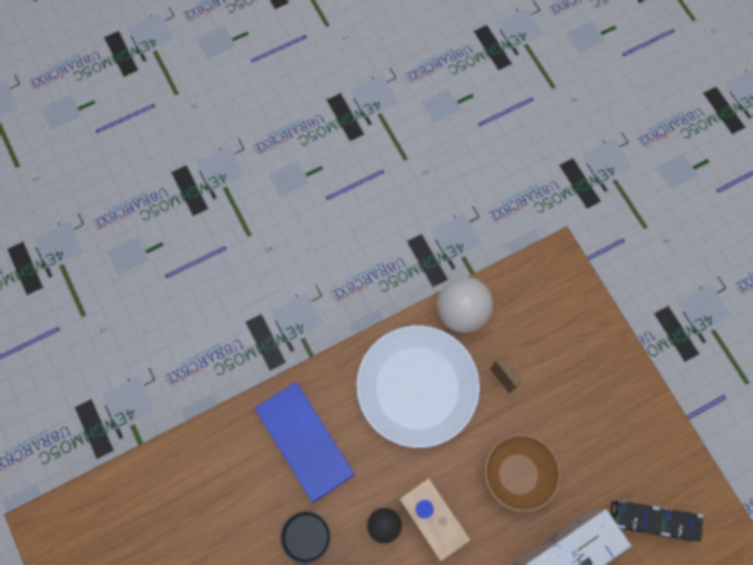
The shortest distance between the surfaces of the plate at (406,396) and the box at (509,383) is 0.019 m.
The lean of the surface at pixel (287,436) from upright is 90 degrees.
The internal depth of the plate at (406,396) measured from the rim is 0.017 m.
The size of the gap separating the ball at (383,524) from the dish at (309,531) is 0.041 m.
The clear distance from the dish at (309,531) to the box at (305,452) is 0.009 m.
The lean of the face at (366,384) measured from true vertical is 51 degrees.
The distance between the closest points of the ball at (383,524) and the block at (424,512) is 0.010 m.
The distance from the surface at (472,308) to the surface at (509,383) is 0.097 m.
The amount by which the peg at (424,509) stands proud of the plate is 0.013 m.
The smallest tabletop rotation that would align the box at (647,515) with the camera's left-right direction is 10 degrees.
